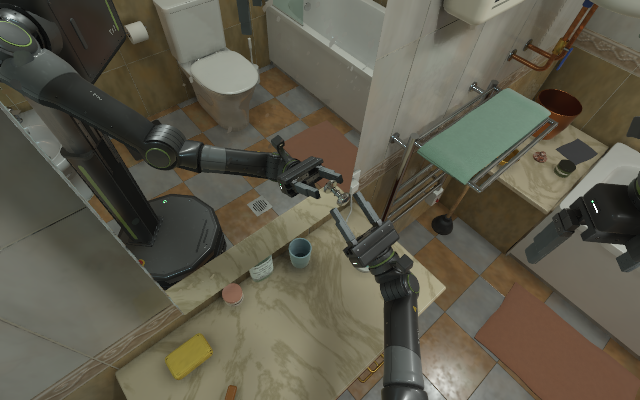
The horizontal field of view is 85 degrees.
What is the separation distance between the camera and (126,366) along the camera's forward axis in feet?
3.068

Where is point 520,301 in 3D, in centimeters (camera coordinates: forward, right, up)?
(196.3, 112.5, -56.9)

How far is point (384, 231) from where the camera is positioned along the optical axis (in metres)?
0.730

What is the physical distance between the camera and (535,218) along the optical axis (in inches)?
72.25

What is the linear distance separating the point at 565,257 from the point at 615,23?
1186 millimetres

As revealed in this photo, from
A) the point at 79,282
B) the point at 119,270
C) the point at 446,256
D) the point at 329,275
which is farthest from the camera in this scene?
the point at 446,256

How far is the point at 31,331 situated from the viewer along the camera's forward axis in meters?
0.634

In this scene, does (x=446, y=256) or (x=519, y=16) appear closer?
(x=519, y=16)

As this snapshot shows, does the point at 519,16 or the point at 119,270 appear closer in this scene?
the point at 119,270

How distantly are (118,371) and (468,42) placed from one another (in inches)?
53.43

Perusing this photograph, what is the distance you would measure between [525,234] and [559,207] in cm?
49.6

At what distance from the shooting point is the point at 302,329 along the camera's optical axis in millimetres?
1013

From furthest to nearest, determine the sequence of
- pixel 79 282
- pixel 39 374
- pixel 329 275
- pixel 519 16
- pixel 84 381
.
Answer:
1. pixel 519 16
2. pixel 329 275
3. pixel 84 381
4. pixel 39 374
5. pixel 79 282

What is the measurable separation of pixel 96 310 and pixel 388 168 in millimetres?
987

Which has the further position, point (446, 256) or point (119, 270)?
point (446, 256)

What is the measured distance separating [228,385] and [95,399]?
384mm

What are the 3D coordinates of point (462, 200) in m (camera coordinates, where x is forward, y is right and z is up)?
(2.175, 0.885, -0.003)

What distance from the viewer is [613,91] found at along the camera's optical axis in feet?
6.156

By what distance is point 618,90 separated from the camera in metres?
1.858

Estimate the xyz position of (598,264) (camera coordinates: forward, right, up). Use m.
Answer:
(1.685, 1.341, -0.310)

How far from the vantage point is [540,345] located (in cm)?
183.4

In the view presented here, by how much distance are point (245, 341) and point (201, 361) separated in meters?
0.123

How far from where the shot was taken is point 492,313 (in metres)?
1.925
